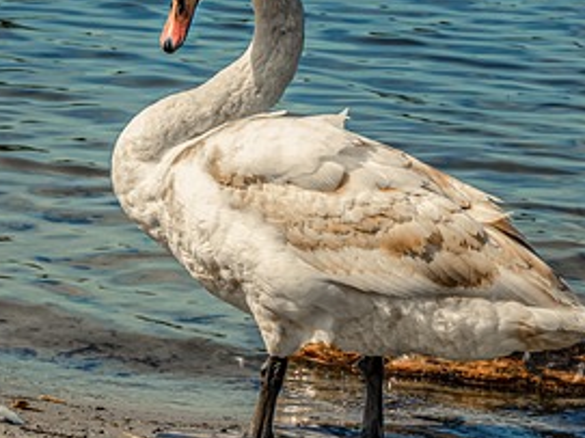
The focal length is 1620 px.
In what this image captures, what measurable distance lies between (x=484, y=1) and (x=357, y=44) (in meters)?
2.81

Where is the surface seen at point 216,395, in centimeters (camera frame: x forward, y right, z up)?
(737, -34, -81)

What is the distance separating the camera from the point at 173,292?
28.7ft

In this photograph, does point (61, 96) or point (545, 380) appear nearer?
point (545, 380)

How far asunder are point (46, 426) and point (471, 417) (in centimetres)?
199

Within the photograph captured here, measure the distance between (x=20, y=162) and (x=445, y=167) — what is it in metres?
2.87

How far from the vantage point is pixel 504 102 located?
1295 cm

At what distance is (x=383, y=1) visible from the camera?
658 inches

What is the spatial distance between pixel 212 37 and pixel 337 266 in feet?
30.2

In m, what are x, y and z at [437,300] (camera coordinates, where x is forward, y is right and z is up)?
(6.06, 0.54, -0.31)

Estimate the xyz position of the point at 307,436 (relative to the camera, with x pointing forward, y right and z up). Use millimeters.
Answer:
(6700, 62, -901)

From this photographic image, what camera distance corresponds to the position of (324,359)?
308 inches

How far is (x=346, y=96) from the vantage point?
1281cm

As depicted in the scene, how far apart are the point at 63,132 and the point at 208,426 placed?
501cm

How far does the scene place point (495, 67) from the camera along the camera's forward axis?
14.1 meters

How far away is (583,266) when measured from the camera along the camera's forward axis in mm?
9282

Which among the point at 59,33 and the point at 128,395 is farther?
the point at 59,33

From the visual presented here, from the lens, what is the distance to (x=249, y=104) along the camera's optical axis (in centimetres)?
685

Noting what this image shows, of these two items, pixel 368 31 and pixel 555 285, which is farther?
pixel 368 31

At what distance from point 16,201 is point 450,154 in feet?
10.5

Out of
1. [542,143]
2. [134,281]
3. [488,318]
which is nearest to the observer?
[488,318]

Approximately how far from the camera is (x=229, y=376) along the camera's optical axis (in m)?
7.67

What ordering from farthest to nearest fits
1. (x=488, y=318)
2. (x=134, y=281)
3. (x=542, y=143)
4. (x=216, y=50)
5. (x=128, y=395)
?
(x=216, y=50), (x=542, y=143), (x=134, y=281), (x=128, y=395), (x=488, y=318)
